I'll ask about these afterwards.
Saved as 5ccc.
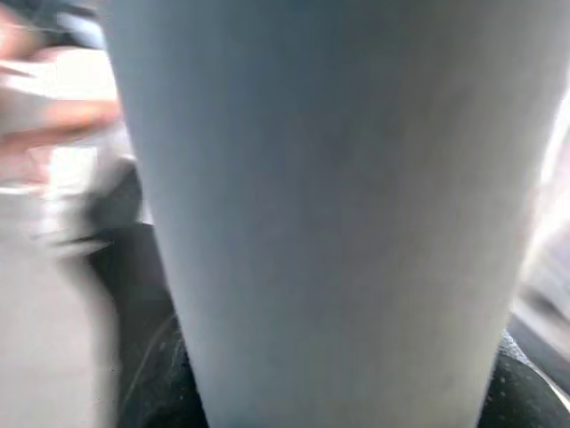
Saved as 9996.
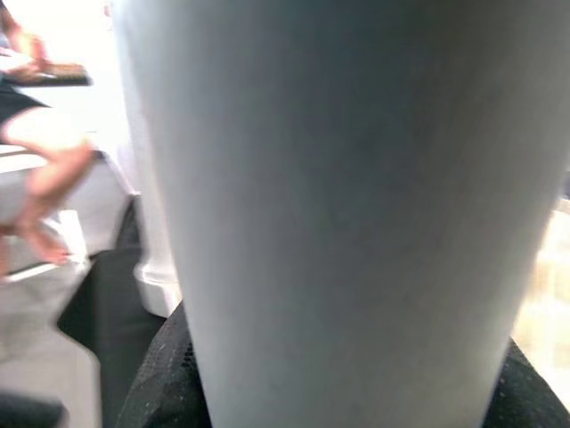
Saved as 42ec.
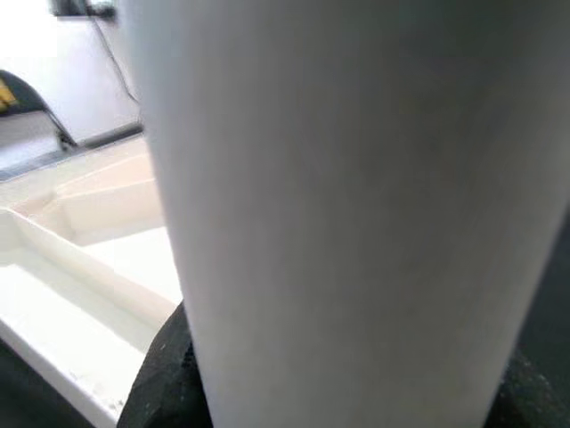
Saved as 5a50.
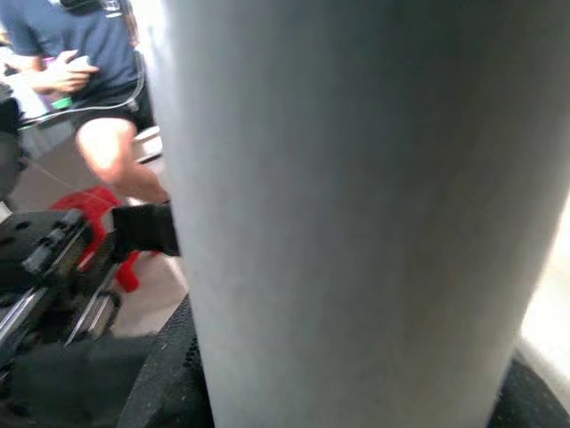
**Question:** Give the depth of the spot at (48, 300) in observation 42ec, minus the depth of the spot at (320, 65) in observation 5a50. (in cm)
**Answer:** 15.2

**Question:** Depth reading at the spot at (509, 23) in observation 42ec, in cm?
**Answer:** 3.8

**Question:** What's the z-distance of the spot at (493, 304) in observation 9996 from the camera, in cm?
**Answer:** 5.5

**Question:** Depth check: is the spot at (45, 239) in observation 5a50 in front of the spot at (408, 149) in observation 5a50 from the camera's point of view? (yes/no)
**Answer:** no

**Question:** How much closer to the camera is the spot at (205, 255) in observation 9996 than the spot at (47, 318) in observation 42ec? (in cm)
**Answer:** 12.7

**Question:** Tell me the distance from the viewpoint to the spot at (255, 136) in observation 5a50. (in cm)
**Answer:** 4.4

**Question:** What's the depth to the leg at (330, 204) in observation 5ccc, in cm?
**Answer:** 4.4

